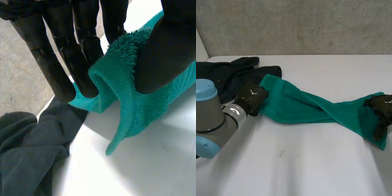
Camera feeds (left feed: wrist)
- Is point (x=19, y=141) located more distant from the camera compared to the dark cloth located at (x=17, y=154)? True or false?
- true
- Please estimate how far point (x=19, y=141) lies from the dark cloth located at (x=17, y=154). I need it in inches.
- approximately 2.3 inches
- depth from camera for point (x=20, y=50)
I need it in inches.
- approximately 21.7 inches
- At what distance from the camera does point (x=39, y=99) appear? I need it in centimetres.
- approximately 59.0 centimetres
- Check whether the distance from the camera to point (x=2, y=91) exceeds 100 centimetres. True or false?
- false
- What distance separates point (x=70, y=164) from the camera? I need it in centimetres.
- approximately 23.2 centimetres
